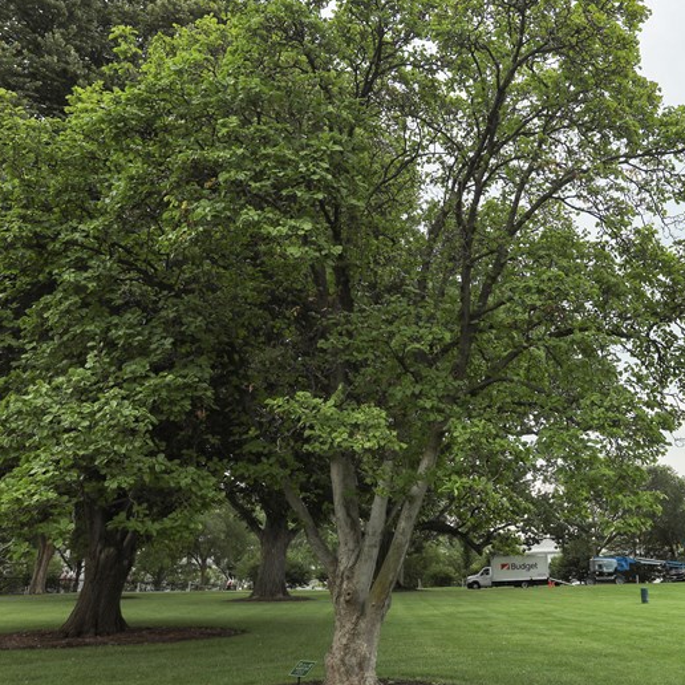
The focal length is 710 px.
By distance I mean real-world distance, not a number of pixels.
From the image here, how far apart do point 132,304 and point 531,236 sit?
280 inches

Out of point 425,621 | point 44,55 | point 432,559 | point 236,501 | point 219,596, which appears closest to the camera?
point 44,55

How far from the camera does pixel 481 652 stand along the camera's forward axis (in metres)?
16.3

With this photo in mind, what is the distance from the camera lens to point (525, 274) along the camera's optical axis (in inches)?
468

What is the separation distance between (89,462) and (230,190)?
4445 mm

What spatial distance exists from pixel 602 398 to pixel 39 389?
782 cm

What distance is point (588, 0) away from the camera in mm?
10140

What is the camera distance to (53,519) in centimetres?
998

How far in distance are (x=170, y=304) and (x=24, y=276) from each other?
9.50ft

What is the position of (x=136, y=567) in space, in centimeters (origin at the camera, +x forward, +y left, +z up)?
(6990, 2004, -2185)

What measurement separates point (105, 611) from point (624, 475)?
1673cm

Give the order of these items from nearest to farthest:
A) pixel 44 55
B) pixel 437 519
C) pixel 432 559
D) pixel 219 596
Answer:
1. pixel 44 55
2. pixel 437 519
3. pixel 219 596
4. pixel 432 559

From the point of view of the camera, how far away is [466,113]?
12493 millimetres

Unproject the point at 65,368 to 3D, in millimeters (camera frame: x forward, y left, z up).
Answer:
(11381, 4393, -408)

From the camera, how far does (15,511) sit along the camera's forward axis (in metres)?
9.74

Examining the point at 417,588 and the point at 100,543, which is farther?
the point at 417,588

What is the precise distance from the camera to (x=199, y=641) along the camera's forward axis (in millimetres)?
19619

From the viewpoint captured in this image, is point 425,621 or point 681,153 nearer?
point 681,153

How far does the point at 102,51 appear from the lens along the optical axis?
67.2ft

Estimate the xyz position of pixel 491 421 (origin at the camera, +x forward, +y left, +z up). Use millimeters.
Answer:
(10228, -2163, -1141)

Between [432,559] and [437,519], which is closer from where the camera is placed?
[437,519]

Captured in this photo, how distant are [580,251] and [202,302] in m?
6.31

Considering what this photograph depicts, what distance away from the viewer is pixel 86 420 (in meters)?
9.45
